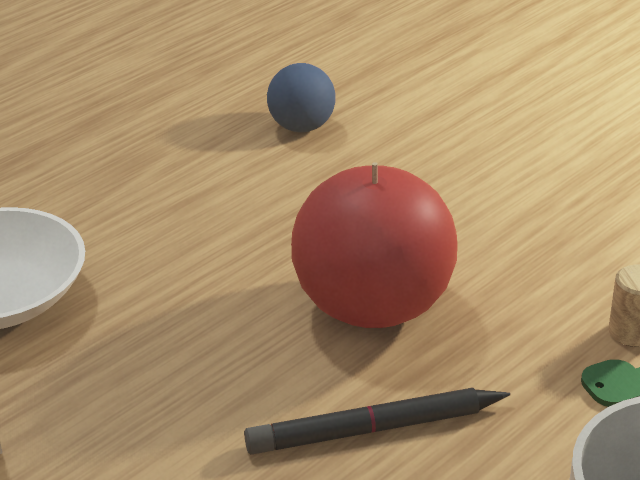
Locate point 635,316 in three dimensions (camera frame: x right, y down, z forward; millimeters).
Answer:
(145, 35, 636)

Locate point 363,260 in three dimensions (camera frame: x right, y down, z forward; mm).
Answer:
(19, 9, 616)

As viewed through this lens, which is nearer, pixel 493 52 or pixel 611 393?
pixel 611 393

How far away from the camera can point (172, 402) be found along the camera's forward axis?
0.62 meters

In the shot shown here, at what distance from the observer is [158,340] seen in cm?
65.7

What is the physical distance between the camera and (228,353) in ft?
2.13

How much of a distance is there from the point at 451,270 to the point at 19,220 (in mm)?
225

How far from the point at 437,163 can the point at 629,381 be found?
201 millimetres

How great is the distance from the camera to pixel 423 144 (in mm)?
794

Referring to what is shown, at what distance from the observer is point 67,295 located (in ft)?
2.25

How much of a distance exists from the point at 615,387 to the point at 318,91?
0.846ft

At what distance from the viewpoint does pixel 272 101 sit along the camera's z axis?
31.06 inches

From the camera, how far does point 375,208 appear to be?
24.44 inches

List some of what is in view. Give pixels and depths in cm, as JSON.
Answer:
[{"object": "ball", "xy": [301, 97], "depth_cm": 78.0}]

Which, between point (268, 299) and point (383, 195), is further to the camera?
point (268, 299)

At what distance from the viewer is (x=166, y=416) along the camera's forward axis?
2.017 ft

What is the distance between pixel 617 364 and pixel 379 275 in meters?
0.12

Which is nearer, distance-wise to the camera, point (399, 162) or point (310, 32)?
point (399, 162)
